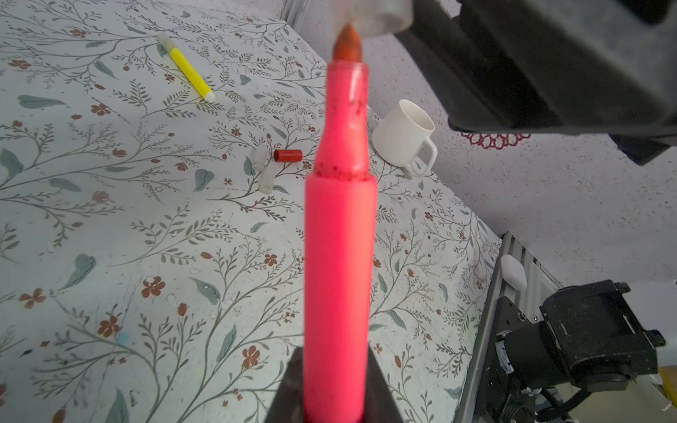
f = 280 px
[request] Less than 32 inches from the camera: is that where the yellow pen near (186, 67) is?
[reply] Yep
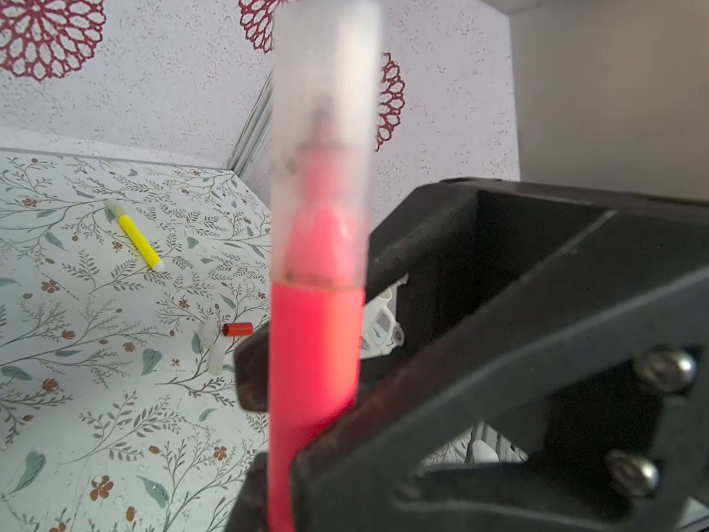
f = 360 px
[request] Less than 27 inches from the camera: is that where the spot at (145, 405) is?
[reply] Yep
